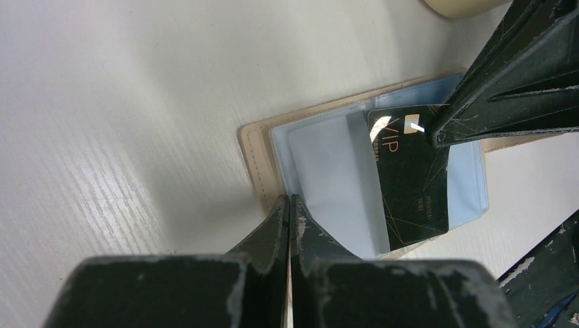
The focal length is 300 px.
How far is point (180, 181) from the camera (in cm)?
13.5
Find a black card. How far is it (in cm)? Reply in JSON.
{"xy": [411, 162], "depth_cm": 17.3}
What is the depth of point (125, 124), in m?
0.12
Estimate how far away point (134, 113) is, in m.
0.13
